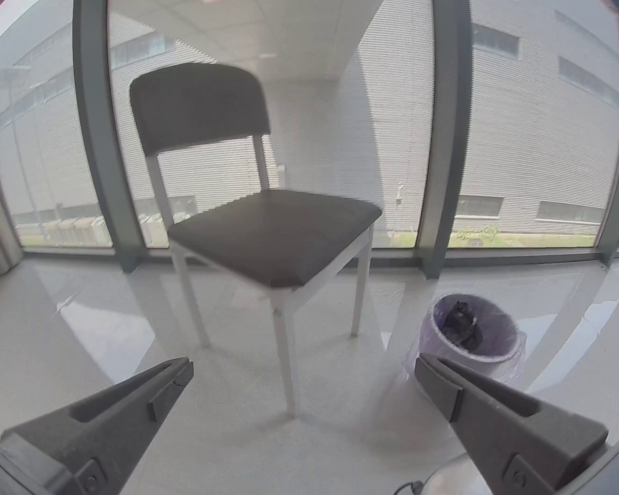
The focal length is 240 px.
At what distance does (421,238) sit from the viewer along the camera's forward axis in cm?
104.5

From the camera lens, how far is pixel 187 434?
46.8cm

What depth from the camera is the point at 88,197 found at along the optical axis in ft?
3.343

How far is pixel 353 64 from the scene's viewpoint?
30.18 inches

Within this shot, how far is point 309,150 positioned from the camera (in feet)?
3.043

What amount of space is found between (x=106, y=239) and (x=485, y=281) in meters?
1.997

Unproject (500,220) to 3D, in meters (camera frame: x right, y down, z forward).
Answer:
(0.956, -0.132, 1.036)

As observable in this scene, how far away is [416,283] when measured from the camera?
0.992m

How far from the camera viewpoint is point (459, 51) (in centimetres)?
59.6

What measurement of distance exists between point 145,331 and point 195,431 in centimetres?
44.0

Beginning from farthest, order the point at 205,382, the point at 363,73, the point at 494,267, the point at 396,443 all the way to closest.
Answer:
the point at 494,267 → the point at 363,73 → the point at 205,382 → the point at 396,443

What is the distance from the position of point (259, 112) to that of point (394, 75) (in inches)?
21.86

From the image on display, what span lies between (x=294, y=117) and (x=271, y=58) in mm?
244

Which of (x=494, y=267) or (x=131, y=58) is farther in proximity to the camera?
(x=494, y=267)

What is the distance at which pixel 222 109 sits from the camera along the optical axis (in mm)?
536

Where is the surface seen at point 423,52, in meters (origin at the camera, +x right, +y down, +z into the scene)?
(0.446, -0.739, 0.726)

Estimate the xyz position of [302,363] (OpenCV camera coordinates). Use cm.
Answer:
(-1.8, 34.1, 67.9)

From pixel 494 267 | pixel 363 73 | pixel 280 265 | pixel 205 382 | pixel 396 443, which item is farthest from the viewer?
pixel 494 267

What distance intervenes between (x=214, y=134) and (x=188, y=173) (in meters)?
0.530

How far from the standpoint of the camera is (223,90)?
1.719ft

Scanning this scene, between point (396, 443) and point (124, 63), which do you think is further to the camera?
point (124, 63)

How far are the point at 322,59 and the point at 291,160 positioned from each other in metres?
0.411

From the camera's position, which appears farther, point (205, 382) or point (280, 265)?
point (205, 382)
